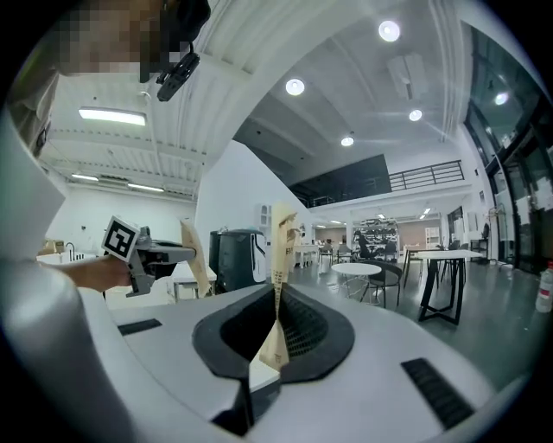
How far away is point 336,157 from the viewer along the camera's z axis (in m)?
6.448

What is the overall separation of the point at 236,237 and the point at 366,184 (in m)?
6.659

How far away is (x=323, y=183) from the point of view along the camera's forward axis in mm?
8670

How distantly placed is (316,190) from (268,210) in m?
6.636

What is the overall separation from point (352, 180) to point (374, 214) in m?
2.448

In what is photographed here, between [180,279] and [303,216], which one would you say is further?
[303,216]

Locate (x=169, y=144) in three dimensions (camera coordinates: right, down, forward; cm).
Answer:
(-219.4, -148.9, 193.6)

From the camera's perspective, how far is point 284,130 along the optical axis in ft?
18.713

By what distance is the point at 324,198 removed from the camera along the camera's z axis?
7.995 meters

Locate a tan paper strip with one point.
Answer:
(281, 246)

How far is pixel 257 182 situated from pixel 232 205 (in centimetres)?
114.7

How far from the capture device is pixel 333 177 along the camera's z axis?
26.272 ft

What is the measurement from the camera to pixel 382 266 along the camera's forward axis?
1.294m

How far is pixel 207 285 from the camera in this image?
28.7 centimetres

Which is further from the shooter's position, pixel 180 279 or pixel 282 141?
pixel 282 141

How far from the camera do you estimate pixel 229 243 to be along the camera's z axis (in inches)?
72.00

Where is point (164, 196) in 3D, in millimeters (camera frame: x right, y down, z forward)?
(-4320, -843, 3933)

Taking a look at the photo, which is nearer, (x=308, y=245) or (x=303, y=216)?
(x=308, y=245)
